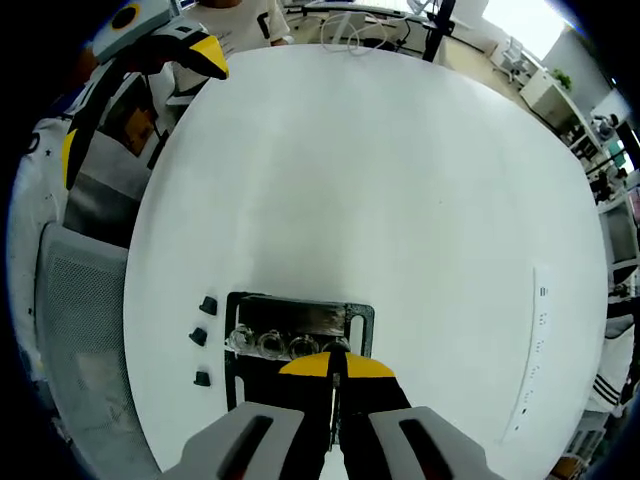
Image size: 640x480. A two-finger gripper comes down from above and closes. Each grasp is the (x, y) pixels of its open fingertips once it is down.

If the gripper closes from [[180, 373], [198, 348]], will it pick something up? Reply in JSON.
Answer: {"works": false, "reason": "misses"}

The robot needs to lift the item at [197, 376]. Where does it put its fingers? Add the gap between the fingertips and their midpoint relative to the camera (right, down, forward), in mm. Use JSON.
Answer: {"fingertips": [[185, 380], [222, 374]], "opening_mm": 56, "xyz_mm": [-136, 131, 168]}

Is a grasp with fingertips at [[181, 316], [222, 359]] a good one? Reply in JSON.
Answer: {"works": true}

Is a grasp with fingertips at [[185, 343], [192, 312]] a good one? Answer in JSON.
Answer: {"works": false, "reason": "slips"}

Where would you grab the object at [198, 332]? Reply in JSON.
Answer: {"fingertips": [[194, 347], [208, 322]]}

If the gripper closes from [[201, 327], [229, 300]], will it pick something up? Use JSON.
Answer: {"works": false, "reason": "slips"}

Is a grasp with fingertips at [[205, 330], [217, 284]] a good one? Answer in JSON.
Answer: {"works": false, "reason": "slips"}

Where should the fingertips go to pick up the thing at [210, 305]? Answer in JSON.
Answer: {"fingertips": [[190, 302], [232, 307]]}

